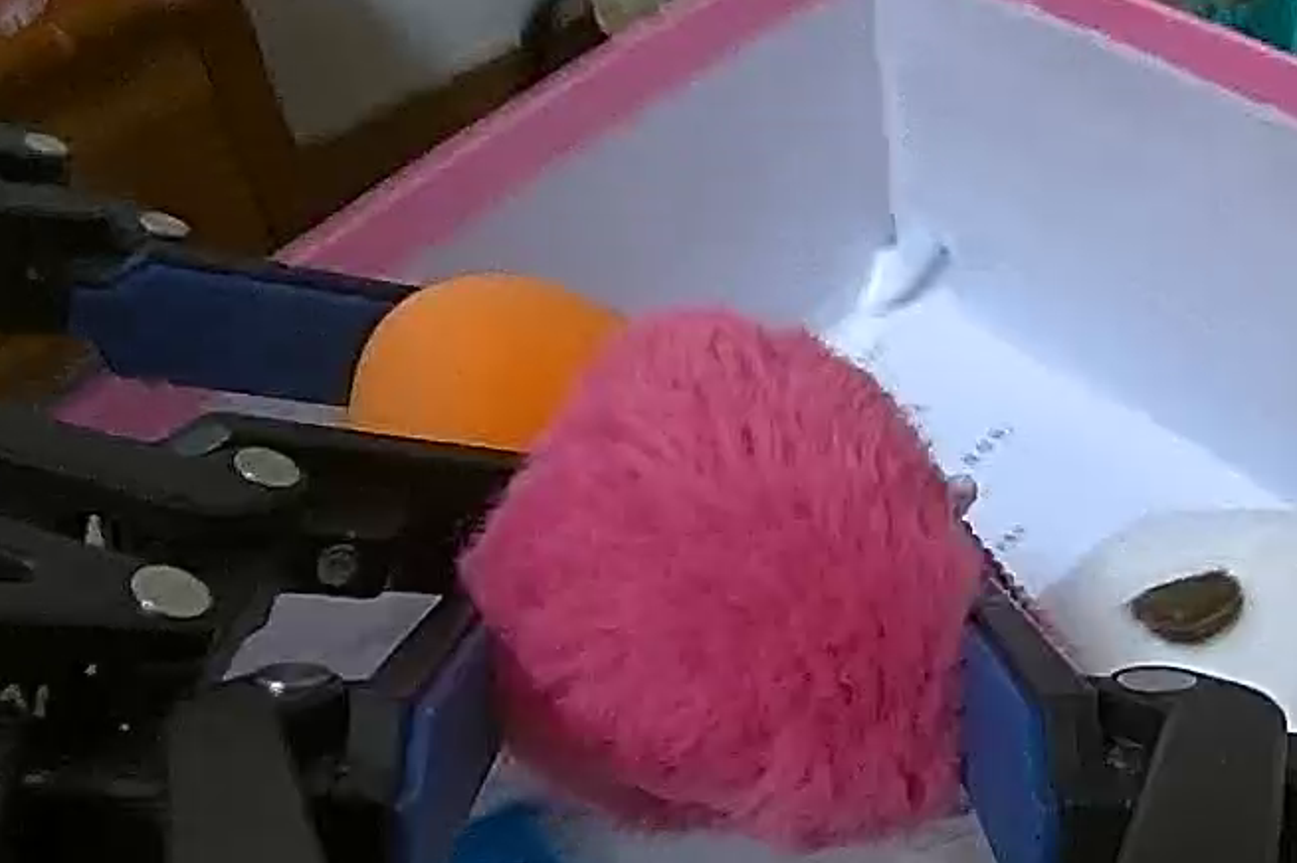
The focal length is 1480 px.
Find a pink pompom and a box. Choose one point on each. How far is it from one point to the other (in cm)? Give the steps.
Pink pompom: at (721, 580), depth ≈ 12.9 cm
Box: at (1139, 260), depth ≈ 30.4 cm
Gap across the image ≈ 9.5 cm
Depth gap = 30.4 - 12.9 = 17.5 cm
Total distance = √(gap across the image² + depth gap²) = √(9.5² + 17.5²) = 19.9 cm
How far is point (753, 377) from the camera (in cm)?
14.5
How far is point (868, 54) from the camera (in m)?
0.330
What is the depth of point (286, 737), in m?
0.095
